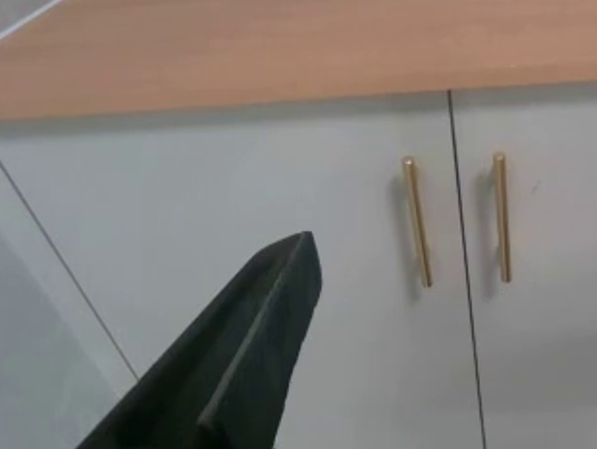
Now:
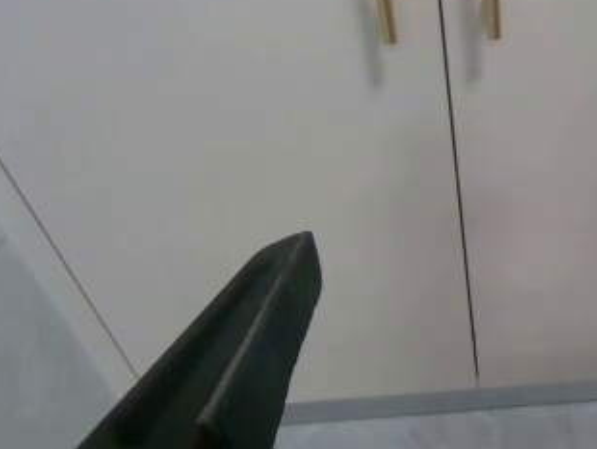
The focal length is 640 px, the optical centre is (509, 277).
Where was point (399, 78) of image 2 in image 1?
[431, 296]
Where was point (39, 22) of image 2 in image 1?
[159, 272]
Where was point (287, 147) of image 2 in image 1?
[341, 340]
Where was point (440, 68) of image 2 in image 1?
[463, 289]
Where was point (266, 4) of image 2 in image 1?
[332, 256]
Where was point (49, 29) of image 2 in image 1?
[166, 276]
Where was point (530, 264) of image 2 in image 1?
[532, 409]
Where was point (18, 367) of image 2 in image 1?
out of view
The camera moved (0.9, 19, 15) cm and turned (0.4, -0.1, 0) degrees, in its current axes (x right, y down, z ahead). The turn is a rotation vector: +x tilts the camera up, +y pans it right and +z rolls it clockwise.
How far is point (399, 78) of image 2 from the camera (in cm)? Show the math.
In image 1: (431, 296)
Lens distortion: small
Corrected for the turn = (431, 296) rotated by (-0.4, 0.1, 0) degrees = (432, 300)
Parallax in y = 300 - 78 = 222 px
Pixels from centre = 300 - 277 = 23 px
Depth = (focal length · move down - pixels from centre · move ahead) / parallax = (640 · 19 - 23 · 15) / 222 = (12160 - 345) / 222 = 11815 / 222 = 53.2 cm
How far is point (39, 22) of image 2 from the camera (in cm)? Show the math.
In image 1: (159, 272)
Lens distortion: small
Corrected for the turn = (159, 272) rotated by (-0.4, 0.1, 0) degrees = (160, 276)
Parallax in y = 276 - 22 = 254 px
Pixels from centre = 276 - 277 = -1 px
Depth = (focal length · move down - pixels from centre · move ahead) / parallax = (640 · 19 - (-1) · 15) / 254 = (12160 - (-15)) / 254 = 12175 / 254 = 47.9 cm
